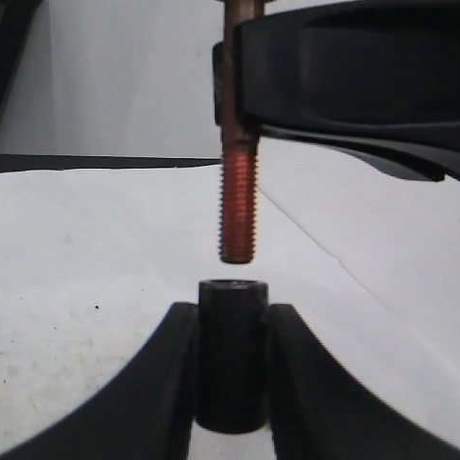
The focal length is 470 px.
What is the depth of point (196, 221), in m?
0.703
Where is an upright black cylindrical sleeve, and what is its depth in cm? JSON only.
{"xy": [231, 327], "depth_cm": 10.7}
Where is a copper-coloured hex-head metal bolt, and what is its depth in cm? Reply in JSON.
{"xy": [237, 205], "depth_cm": 11.3}
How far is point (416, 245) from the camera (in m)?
0.749
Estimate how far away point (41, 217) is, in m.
0.544
